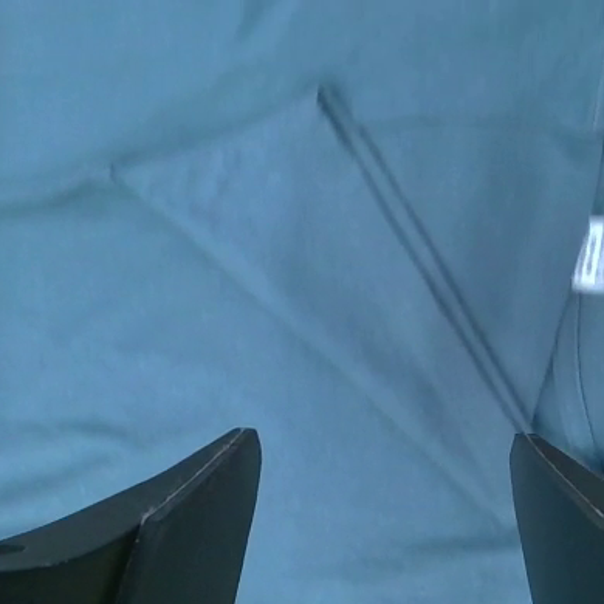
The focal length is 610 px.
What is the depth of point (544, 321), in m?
0.247
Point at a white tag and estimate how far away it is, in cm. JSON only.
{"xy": [595, 271], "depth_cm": 23.6}
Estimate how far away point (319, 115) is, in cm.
26.2
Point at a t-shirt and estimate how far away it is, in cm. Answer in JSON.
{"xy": [295, 220], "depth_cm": 27.5}
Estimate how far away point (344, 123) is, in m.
0.261
